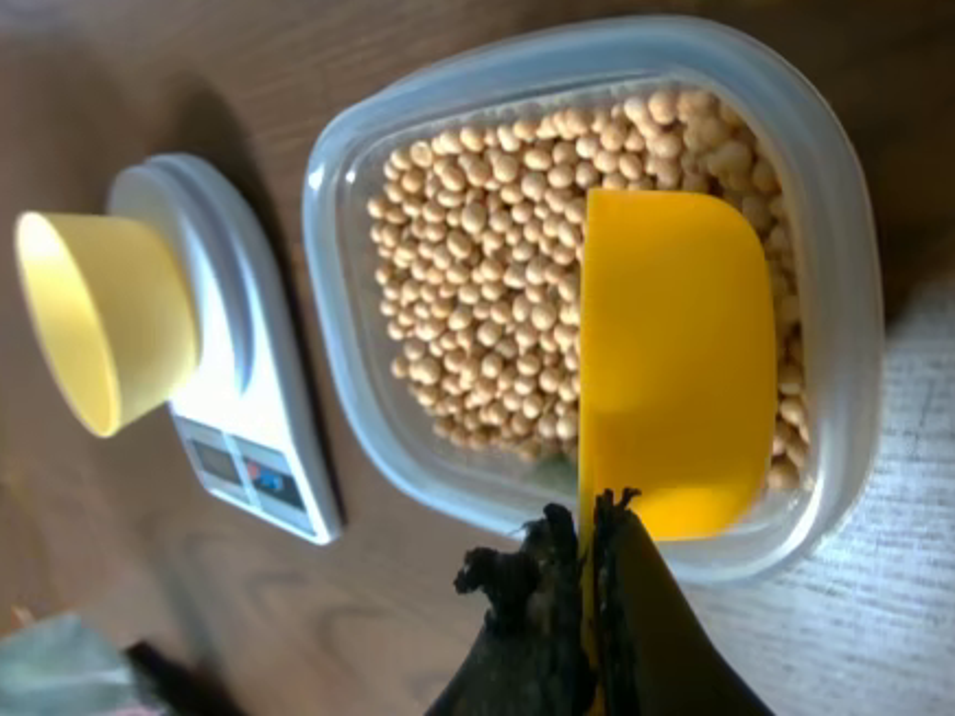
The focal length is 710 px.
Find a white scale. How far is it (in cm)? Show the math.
Location: (244, 417)
Opposite edges: (166, 157), (283, 529)
Size in the image = sqrt((283 - 166)^2 + (529 - 157)^2) = 390 px
True size: about 21.9 cm
Distance from the camera = focal length * true size / size in the image = 710 * 21.9 / 390 = 39.9 cm
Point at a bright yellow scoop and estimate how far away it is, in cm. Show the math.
Location: (675, 287)
Opposite edges: (675, 537), (680, 194)
Size in the image = sqrt((680 - 675)^2 + (537 - 194)^2) = 343 px
True size: about 6.0 cm
Distance from the camera = focal length * true size / size in the image = 710 * 6.0 / 343 = 12.4 cm
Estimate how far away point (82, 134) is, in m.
0.503
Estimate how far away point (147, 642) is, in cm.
75.9
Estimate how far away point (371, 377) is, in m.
0.225
